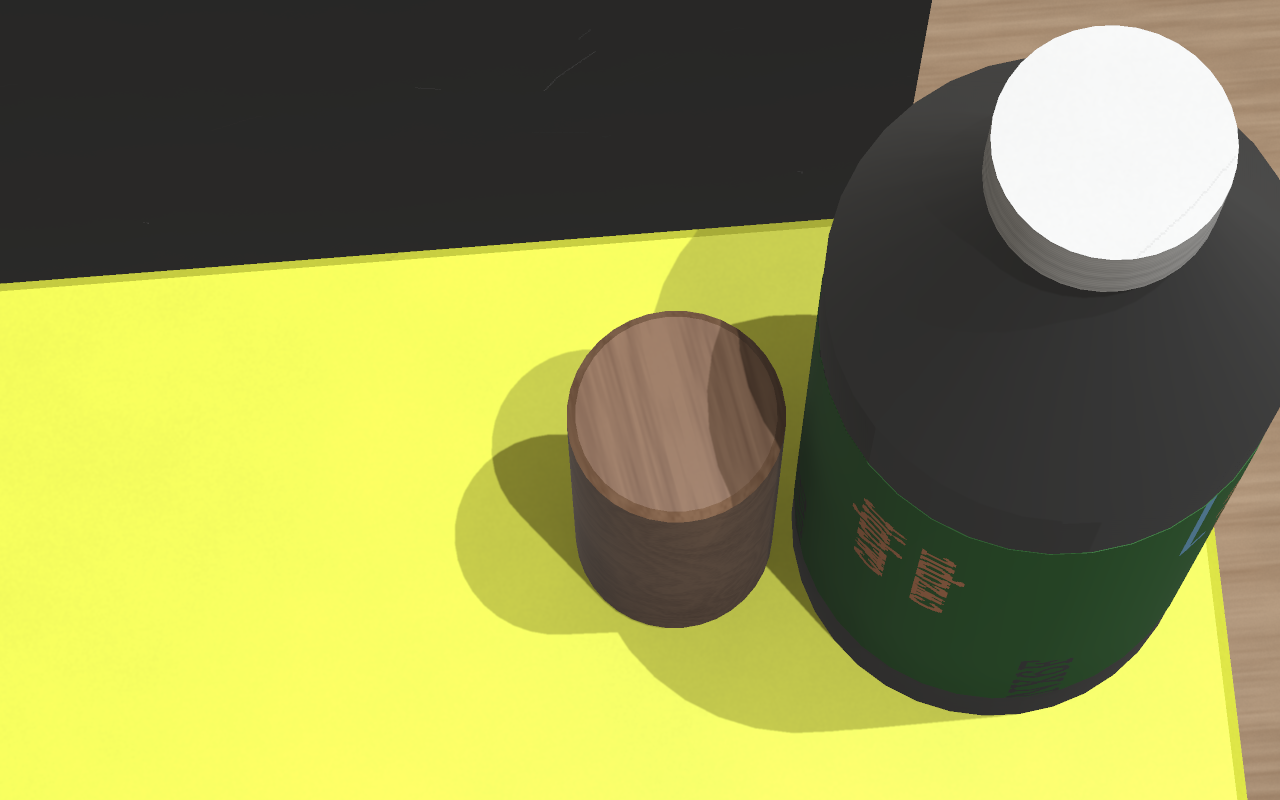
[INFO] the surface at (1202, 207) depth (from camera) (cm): 48.8
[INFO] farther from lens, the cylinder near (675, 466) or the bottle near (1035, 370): cylinder
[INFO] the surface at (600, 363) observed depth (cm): 60.4
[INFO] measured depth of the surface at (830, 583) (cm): 64.2
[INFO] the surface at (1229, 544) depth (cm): 156.6
